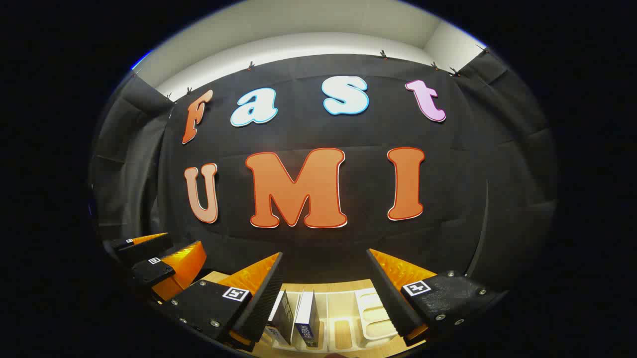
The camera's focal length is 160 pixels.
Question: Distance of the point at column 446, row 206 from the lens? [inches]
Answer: 20.5

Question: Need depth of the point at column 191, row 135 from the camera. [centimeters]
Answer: 57.6

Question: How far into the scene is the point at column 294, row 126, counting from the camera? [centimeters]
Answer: 55.3

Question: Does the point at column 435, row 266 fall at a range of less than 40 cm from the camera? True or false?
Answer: False

